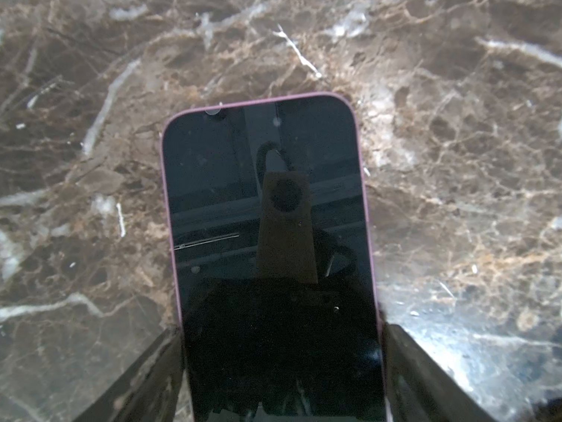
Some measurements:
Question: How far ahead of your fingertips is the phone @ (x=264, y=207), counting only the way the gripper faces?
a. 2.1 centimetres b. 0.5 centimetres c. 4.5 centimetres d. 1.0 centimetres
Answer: a

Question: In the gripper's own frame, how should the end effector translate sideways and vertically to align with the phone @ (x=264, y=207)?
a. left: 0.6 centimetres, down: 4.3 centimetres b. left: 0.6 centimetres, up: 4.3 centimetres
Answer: b

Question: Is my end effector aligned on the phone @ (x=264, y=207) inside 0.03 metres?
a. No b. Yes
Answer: a

